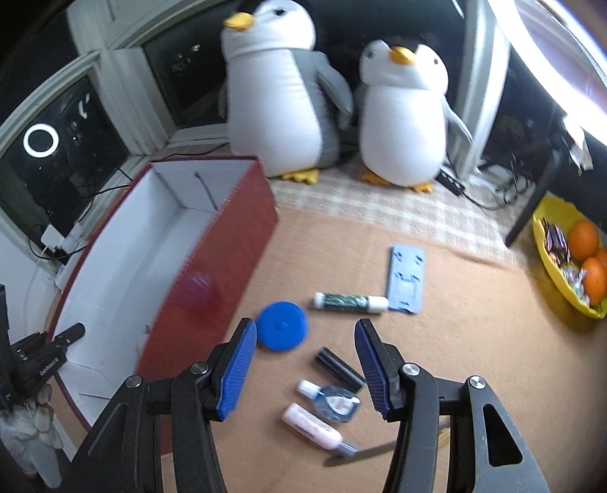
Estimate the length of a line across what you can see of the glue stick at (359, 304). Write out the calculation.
Actual size ≈ 7.5 cm
Endpoints: (313, 301), (389, 306)
Size in pixels = √((389 − 313)² + (306 − 301)²) = 76 px
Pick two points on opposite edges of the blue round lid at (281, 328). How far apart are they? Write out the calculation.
Actual size ≈ 5.0 cm
Endpoints: (279, 301), (284, 352)
Size in pixels = √((284 − 279)² + (352 − 301)²) = 51 px
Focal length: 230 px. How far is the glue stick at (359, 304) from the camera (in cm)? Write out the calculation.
Distance from the camera = focal length × actual size / size in pixels = 230 × 7.5 / 76 = 22.7 cm
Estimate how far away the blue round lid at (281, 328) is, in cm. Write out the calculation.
Distance from the camera = focal length × actual size / size in pixels = 230 × 5.0 / 51 = 22.5 cm
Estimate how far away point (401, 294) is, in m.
0.23
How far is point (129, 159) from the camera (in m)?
0.47
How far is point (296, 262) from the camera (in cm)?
26.6
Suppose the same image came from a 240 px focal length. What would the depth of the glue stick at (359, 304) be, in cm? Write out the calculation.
Distance from the camera = focal length × actual size / size in pixels = 240 × 7.5 / 76 = 23.7 cm
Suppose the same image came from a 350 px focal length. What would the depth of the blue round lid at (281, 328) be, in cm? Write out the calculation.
Distance from the camera = focal length × actual size / size in pixels = 350 × 5.0 / 51 = 34.3 cm
